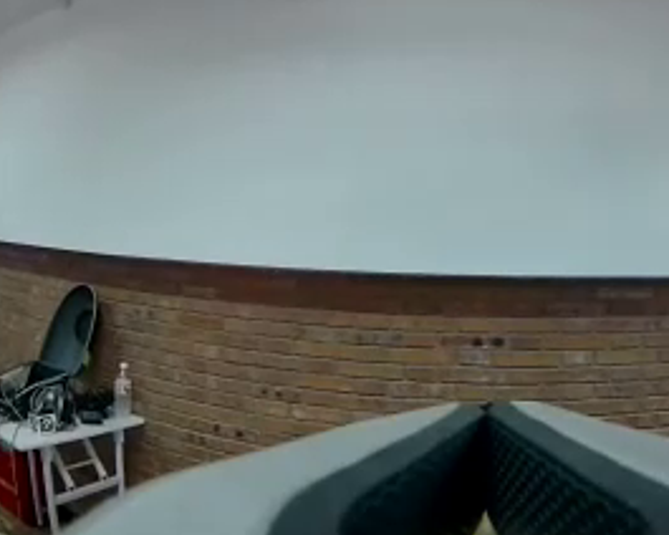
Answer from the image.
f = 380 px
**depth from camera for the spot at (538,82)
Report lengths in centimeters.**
Roughly 115 centimeters from the viewpoint.

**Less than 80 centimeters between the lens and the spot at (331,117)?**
No.

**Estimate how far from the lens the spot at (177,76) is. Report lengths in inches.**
Approximately 70 inches.

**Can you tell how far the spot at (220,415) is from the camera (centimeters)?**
Close to 160 centimeters.

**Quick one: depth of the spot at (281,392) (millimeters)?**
Roughly 1511 millimeters from the viewpoint.

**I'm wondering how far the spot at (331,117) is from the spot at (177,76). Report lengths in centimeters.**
Somewhere around 89 centimeters.

